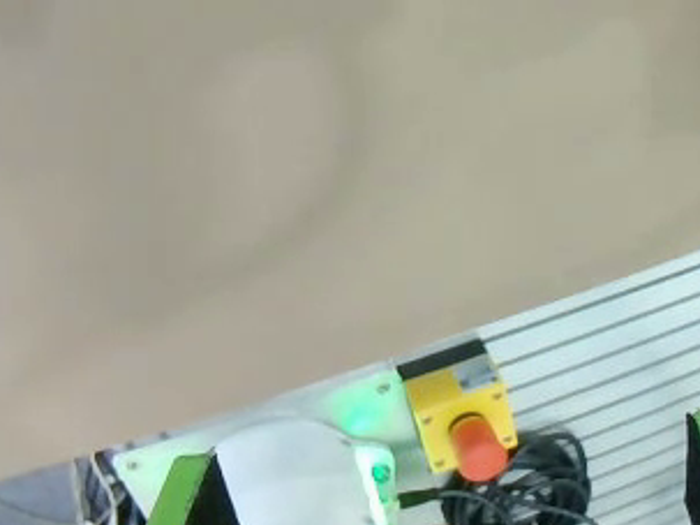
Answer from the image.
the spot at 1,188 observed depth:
16 in
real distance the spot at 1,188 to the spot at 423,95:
9 in
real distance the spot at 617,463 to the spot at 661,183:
16 in
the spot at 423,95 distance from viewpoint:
16 in
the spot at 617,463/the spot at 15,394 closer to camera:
the spot at 15,394
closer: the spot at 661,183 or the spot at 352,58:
the spot at 352,58
